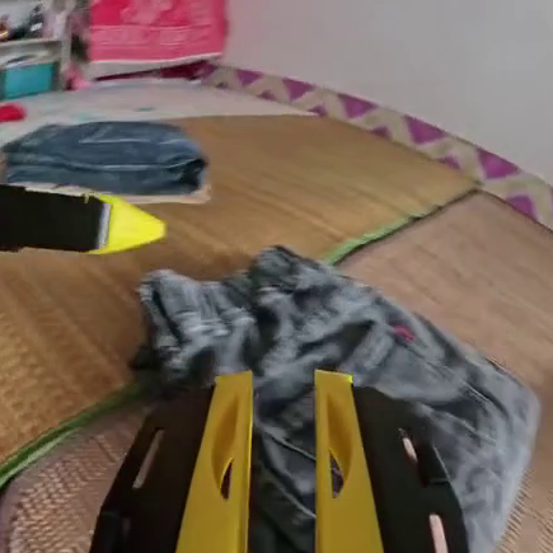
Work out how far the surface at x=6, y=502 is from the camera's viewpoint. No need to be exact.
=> 18 cm or so.
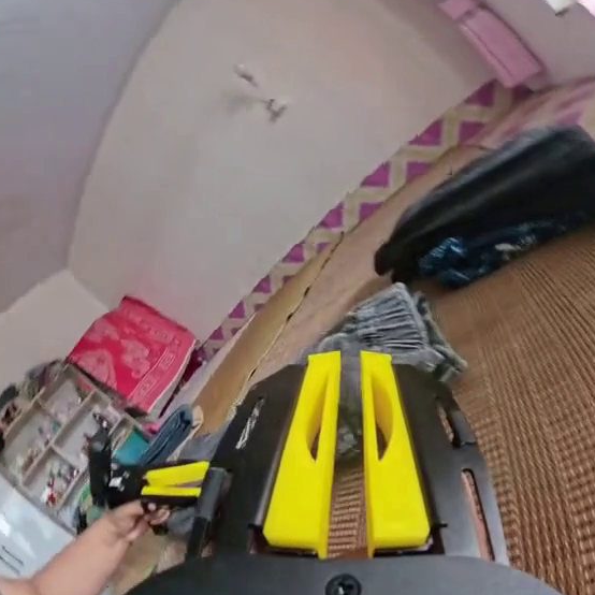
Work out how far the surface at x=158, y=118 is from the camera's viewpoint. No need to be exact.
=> 181 cm or so.
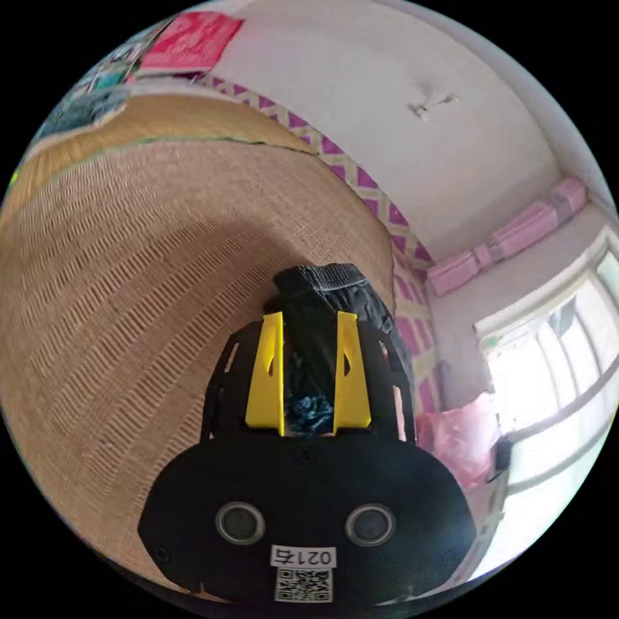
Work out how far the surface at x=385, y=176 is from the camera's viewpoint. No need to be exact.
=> 105 cm or so.
